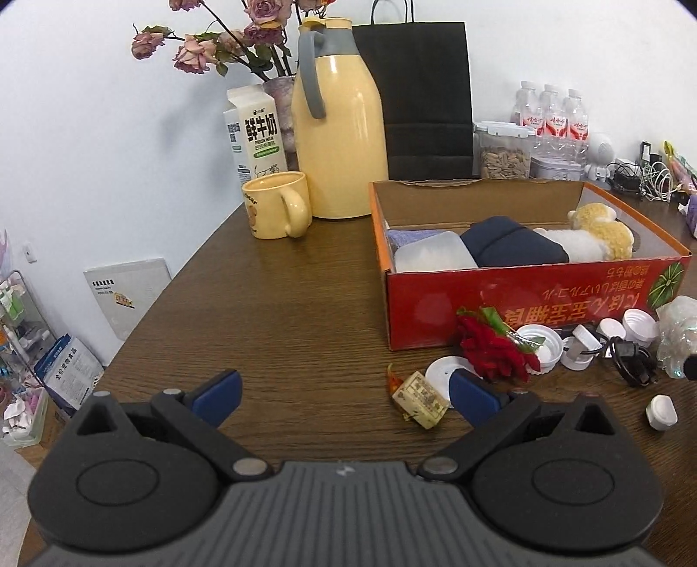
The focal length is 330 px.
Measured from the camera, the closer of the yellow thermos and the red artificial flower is the red artificial flower.
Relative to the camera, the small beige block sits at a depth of 7 inches.
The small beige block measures 1 inch across.
